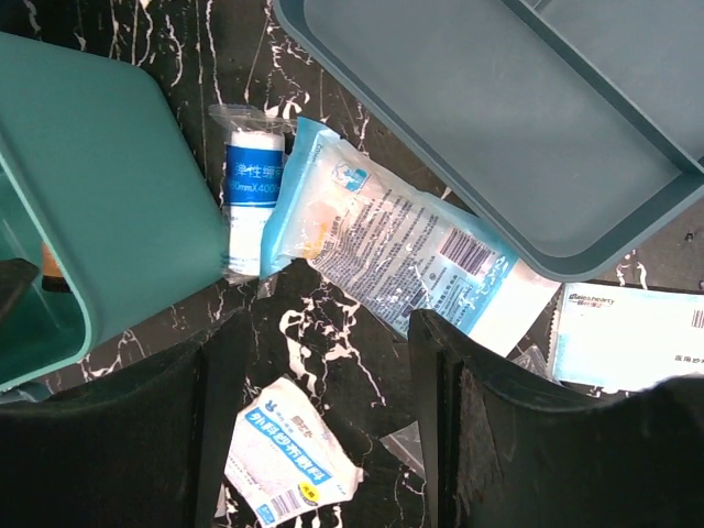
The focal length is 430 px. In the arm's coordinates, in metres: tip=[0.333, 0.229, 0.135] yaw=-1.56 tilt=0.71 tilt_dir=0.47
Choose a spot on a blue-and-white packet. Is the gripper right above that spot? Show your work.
Blue-and-white packet: at (404, 252)
Going straight down, the gripper lands at: (395, 257)
Offset right in the image ~ 0.004 m
Offset up in the image ~ 0.003 m
Image right, in the arm's axes = (cos(yaw), sin(yaw)) = (cos(-1.56), sin(-1.56)) = (0.011, -1.000)
Image up, in the arm's axes = (-sin(yaw), cos(yaw)) = (1.000, 0.011)
Move = offset right * image right + offset up * image up = 0.004 * (0.011, -1.000) + 0.003 * (1.000, 0.011) = (0.003, -0.004) m
New position = tip + move = (0.333, 0.229) + (0.003, -0.004) = (0.336, 0.225) m
Length of the move = sqrt(0.003**2 + (-0.004)**2) = 0.005 m
Lined up (within 0.02 m)? 0.005 < 0.02, so yes
